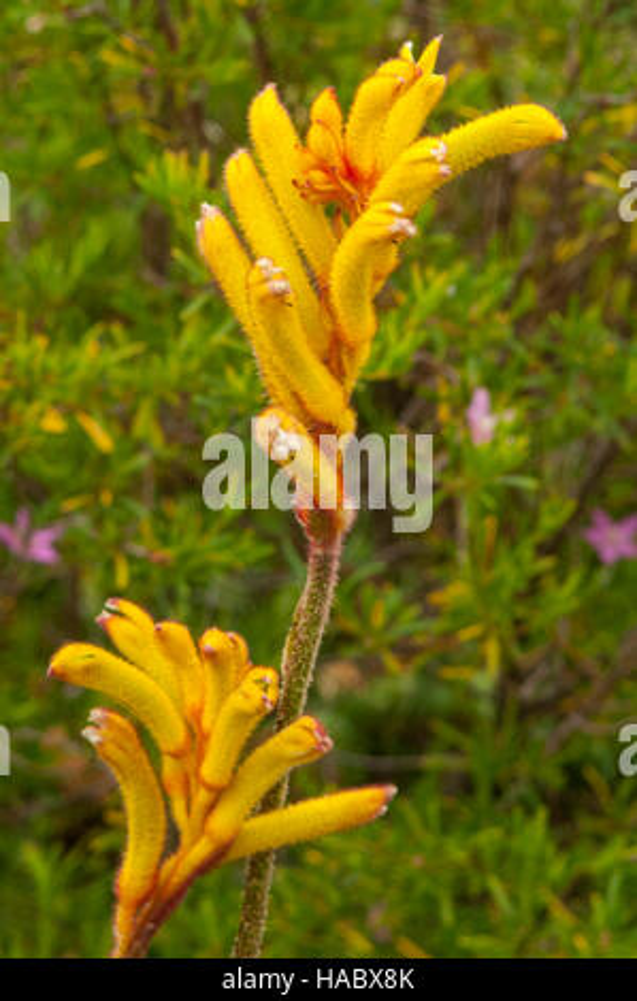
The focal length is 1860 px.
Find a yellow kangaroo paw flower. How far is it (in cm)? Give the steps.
Location: (137, 814)
Opposite edges: (122, 716), (126, 948)
Size in pixels = √((126 − 122)² + (948 − 716)²) = 232 px
Physical size ≈ 4.4 cm
Depth = focal length × physical size ÷ size in pixels = 1860 × 4.4 ÷ 232 = 35.3 cm
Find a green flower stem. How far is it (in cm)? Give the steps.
Location: (288, 710)
Opposite edges: (241, 957), (331, 539)
Size in pixels = √((331 − 241)² + (957 − 539)²) = 428 px
Physical size ≈ 7.8 cm
Depth = focal length × physical size ÷ size in pixels = 1860 × 7.8 ÷ 428 = 33.9 cm
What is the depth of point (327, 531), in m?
0.343
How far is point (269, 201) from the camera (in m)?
0.344
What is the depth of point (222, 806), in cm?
34.5
